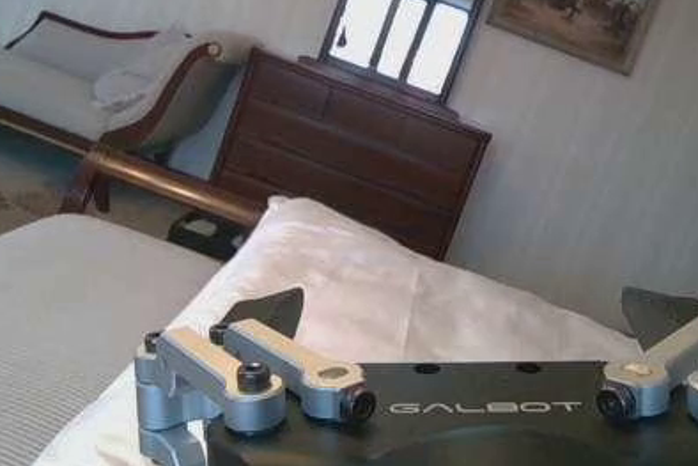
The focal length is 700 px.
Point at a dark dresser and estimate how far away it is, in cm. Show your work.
Location: (351, 151)
Edges: (232, 113), (469, 194)
Apparent size = √((469 − 232)² + (194 − 113)²) = 250 px
Physical size ≈ 114.7 cm
Depth = focal length × physical size / apparent size = 700 × 114.7 / 250 = 321.2 cm
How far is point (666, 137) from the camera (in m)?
3.694
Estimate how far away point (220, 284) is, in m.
1.188
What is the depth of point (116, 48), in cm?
347.1
